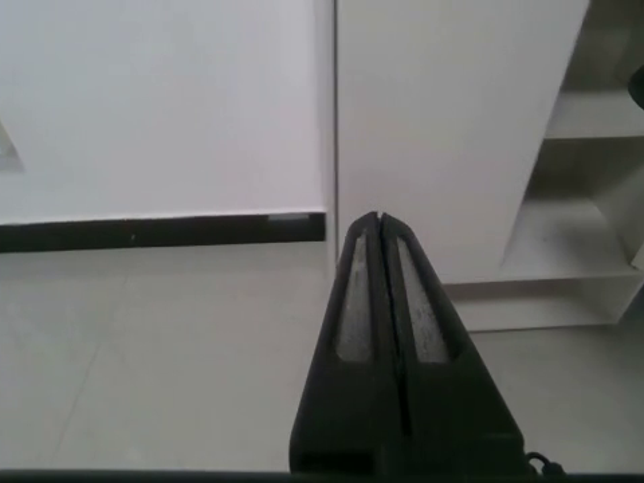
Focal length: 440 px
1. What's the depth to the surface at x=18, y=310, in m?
0.87 m
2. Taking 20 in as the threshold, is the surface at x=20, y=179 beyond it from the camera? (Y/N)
Y
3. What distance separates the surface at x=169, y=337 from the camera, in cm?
82 cm
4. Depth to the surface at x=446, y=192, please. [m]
0.60 m
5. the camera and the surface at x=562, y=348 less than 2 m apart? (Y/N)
Y
